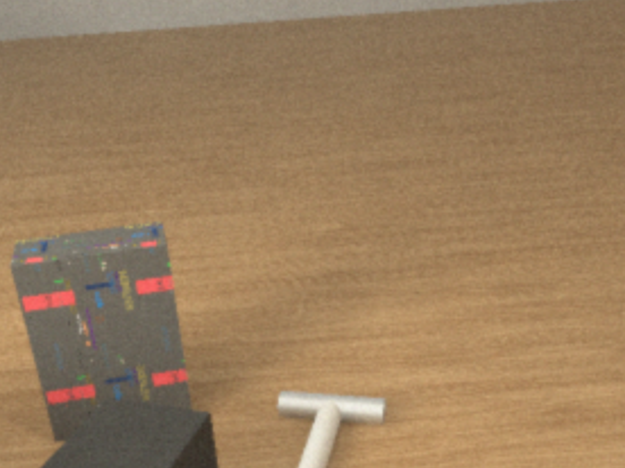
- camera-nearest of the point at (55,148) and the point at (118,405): the point at (118,405)
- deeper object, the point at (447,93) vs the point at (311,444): the point at (447,93)
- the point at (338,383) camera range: 87.0 centimeters
